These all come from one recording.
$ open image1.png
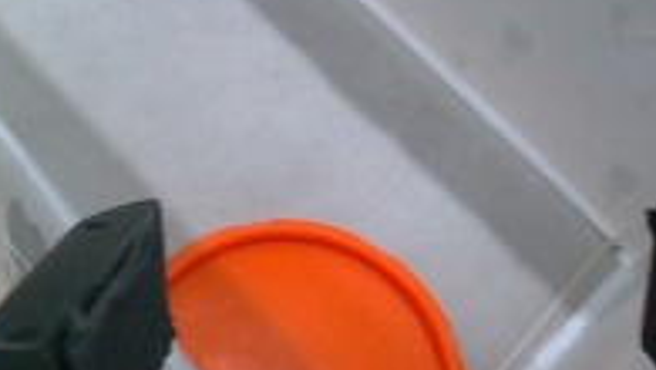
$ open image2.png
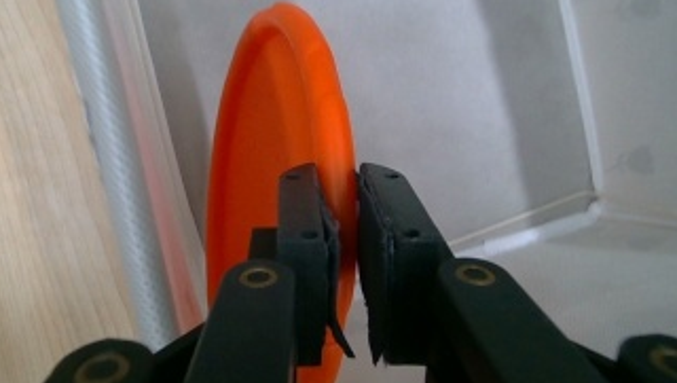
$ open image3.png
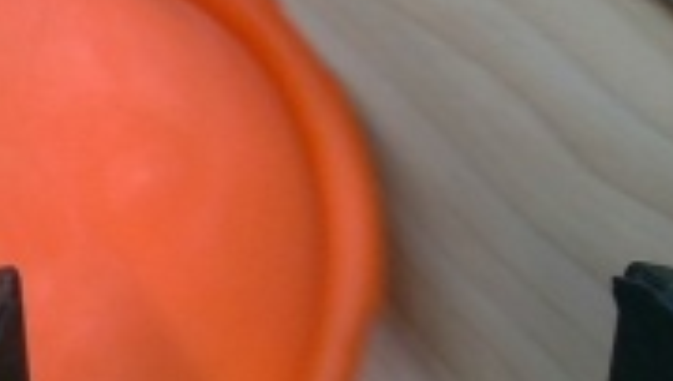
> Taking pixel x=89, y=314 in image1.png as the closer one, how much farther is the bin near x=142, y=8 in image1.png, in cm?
33.2 centimeters
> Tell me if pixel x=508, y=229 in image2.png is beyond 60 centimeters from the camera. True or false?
false
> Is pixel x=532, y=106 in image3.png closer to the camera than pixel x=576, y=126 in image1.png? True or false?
true
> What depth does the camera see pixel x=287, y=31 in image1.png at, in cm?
41.9 centimeters
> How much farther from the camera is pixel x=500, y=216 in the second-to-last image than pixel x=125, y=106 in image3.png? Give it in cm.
15.9 centimeters
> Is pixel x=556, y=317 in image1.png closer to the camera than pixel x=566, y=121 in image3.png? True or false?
false
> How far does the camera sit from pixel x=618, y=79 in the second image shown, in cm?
29.8 centimeters
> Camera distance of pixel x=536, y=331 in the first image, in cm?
35.8 centimeters
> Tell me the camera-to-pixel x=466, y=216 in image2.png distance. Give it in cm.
30.7 centimeters
